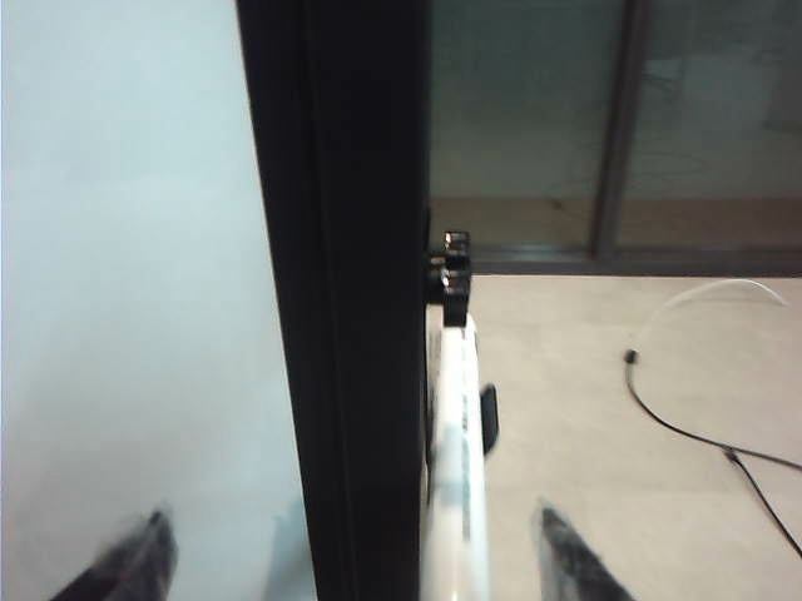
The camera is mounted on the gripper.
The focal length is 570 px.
Estimate the distance from the camera to the small black clip seen at <450, 269>. Answer: 0.138 meters.
With depth held fixed, what translation aligns the gripper with the small black clip seen at <450, 269>? Answer: Right 0.018 meters / up 0.015 meters.
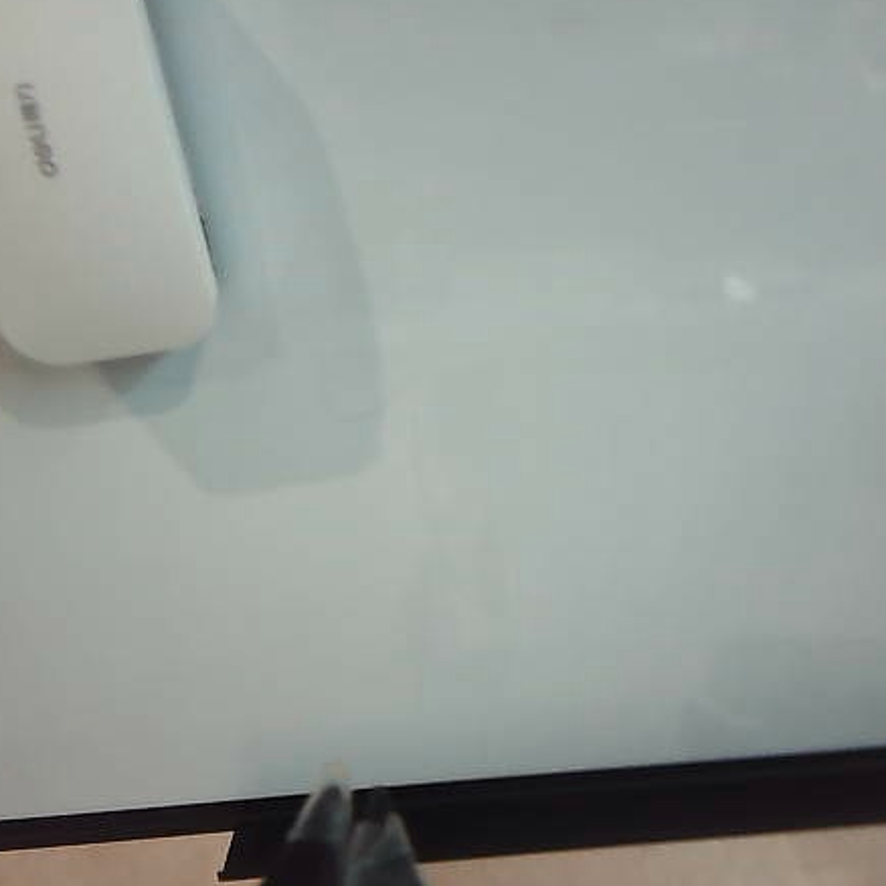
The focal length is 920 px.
Estimate the distance from the camera to the white rounded case seen at <47, 162>. Answer: 0.226 meters.
With depth held fixed, what translation aligns the gripper with the white rounded case seen at <47, 162>? Answer: Left 0.088 meters / up 0.033 meters.
